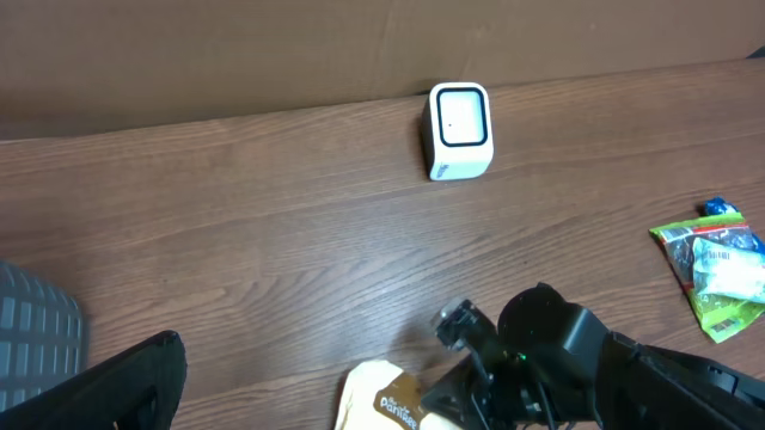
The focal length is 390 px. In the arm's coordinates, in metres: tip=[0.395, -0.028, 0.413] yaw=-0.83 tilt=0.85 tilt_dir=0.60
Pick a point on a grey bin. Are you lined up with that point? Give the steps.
Grey bin: at (43, 338)
Where the gripper would land, going straight down: (327, 368)
Gap right in the picture ≈ -0.266 m
Gap up in the picture ≈ 0.020 m
Picture right, in the arm's axes = (cos(yaw), sin(yaw)) = (cos(-0.83), sin(-0.83)) = (0.675, -0.738)
Picture up, in the arm's axes = (-sin(yaw), cos(yaw)) = (0.738, 0.675)
Move = gap right × picture right + gap up × picture up = -0.266 × (0.675, -0.738) + 0.020 × (0.738, 0.675) = (-0.165, 0.210) m
New position = tip + move = (0.395, -0.028) + (-0.165, 0.210) = (0.230, 0.182) m
Distance to move = √((-0.165)² + 0.210²) = 0.267 m
Lined up (within 0.02 m)? 0.267 ≥ 0.02, so no
